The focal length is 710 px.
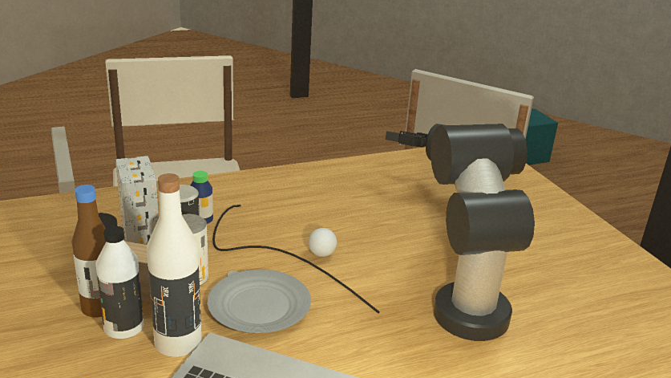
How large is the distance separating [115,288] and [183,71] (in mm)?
1434

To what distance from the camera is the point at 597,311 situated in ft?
4.261

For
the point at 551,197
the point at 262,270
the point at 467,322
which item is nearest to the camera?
the point at 467,322

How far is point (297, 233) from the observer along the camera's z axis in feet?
4.843

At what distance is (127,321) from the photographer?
1.148 meters

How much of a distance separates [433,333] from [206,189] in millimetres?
551

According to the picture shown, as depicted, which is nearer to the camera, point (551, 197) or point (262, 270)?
point (262, 270)

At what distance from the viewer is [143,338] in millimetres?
1164

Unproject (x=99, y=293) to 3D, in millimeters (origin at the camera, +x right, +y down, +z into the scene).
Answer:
(-394, 174, 1182)

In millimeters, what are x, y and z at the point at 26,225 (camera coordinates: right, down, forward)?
(-628, 73, 1443)

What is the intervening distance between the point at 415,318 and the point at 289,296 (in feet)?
0.750

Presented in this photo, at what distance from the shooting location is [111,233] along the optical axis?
1.092 m

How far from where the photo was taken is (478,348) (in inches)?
46.85

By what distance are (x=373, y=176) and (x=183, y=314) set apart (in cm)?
73.9

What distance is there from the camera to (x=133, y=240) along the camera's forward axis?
1369 millimetres

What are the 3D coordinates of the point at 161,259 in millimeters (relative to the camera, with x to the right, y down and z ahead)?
(-256, 104, 1043)

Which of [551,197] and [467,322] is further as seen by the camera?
[551,197]

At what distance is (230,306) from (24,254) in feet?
1.415

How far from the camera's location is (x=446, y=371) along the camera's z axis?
1136 millimetres

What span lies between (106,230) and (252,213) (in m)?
0.469

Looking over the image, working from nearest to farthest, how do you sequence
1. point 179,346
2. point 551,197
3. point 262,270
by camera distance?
point 179,346, point 262,270, point 551,197

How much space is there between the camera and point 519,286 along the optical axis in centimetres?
135.6
